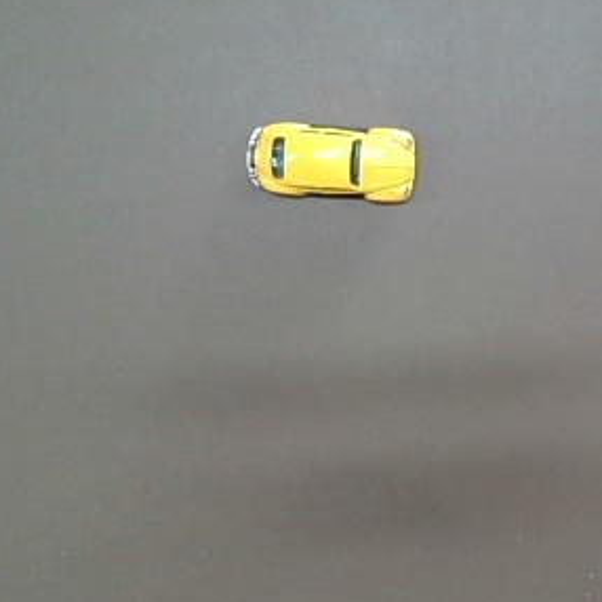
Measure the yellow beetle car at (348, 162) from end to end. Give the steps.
Real size ≈ 10.9 cm
Opposite edges: (249, 158), (416, 166)
Apparent size = √((416 - 249)² + (166 - 158)²) = 167 px
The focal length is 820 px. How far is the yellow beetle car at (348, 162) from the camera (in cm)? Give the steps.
Depth = focal length × real size / apparent size = 820 × 10.9 / 167 = 53.5 cm
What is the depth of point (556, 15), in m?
0.53
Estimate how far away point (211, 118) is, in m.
0.55
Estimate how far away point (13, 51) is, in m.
0.54
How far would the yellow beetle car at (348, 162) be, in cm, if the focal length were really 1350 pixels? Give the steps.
Depth = focal length × real size / apparent size = 1350 × 10.9 / 167 = 88.1 cm
